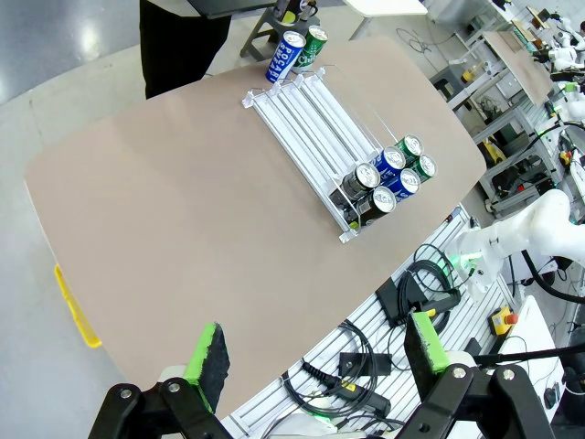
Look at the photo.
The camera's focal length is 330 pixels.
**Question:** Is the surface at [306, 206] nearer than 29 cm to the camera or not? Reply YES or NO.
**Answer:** NO

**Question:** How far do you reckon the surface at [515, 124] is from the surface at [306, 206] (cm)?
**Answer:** Around 261.6 cm, point to point.

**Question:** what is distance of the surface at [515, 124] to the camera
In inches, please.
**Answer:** Estimated at 90.2 in.

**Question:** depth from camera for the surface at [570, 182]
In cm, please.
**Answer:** Roughly 170.9 cm from the viewpoint.

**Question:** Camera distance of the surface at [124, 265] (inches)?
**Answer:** I'd say 20.1 in.

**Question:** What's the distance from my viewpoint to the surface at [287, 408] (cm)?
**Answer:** Roughly 66.2 cm from the viewpoint.

